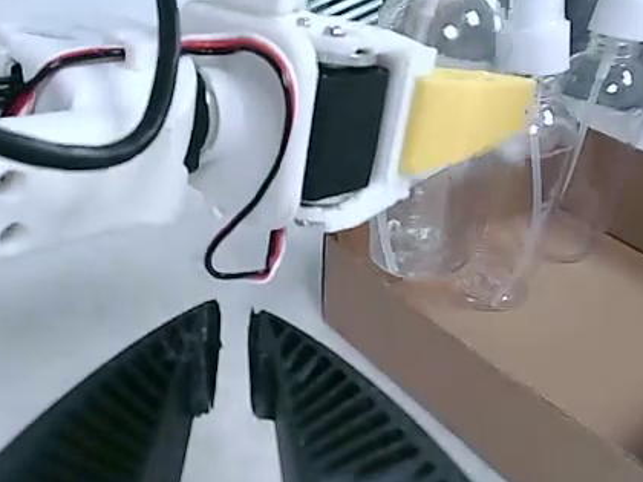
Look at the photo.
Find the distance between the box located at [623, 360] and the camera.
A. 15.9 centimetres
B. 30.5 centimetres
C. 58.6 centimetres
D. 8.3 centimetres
B.
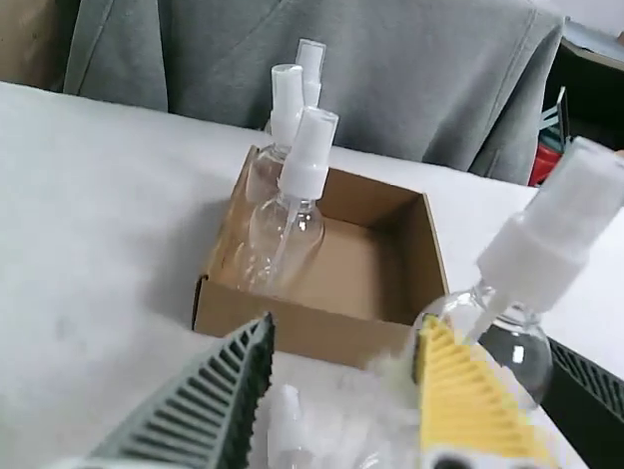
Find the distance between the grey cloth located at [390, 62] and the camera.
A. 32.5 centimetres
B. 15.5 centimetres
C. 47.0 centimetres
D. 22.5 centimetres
C.
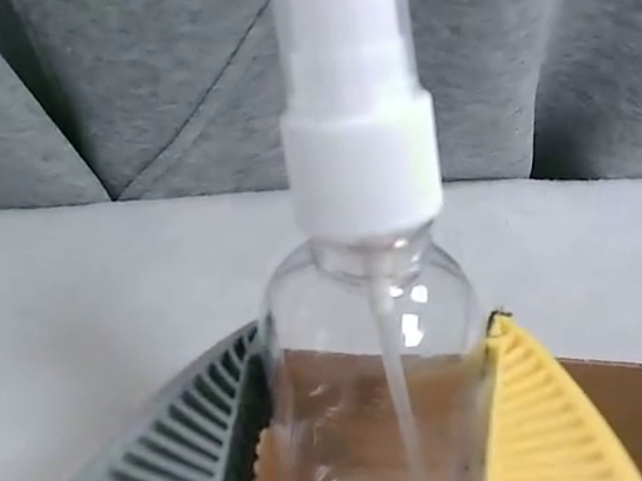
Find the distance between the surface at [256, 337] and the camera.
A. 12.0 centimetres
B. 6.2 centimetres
A.
